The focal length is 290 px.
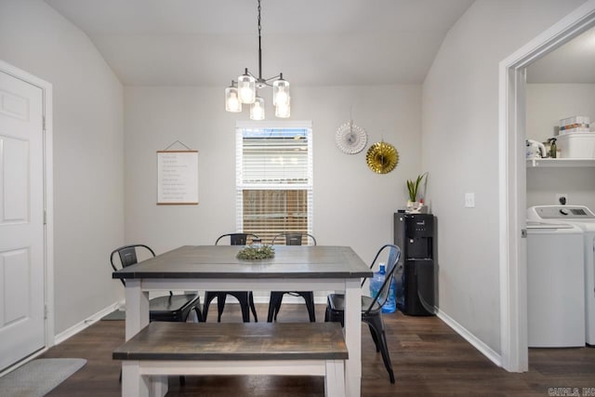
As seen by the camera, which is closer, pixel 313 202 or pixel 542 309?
pixel 542 309

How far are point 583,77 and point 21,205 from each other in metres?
5.21

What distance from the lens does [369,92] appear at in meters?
3.50

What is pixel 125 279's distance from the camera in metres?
1.66

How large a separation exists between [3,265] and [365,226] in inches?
129

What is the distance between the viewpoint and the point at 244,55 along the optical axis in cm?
313

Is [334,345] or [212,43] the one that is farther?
[212,43]

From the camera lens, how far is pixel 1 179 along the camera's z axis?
208cm

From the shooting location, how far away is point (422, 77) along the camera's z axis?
3.38 meters

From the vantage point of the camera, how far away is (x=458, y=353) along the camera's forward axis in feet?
7.45

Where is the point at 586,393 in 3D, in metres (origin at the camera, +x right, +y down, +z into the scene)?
(1.80, 1.22, 1.80)

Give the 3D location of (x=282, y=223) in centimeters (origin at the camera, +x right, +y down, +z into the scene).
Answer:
(-19, 31, 359)

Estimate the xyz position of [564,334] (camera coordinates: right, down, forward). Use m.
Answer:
(2.13, 1.08, 2.29)

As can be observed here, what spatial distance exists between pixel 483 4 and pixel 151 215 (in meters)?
3.90

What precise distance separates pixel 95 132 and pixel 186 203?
1.17 meters

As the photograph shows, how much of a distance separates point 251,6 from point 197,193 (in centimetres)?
207

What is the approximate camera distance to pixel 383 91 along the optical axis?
3.50m

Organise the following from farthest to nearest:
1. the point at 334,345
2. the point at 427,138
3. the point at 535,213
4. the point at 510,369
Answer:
the point at 427,138
the point at 535,213
the point at 510,369
the point at 334,345

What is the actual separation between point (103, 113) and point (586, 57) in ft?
15.8

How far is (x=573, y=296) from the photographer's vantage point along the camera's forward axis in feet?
7.41

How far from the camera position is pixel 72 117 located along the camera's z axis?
2695mm

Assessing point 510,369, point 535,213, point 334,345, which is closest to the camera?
point 334,345
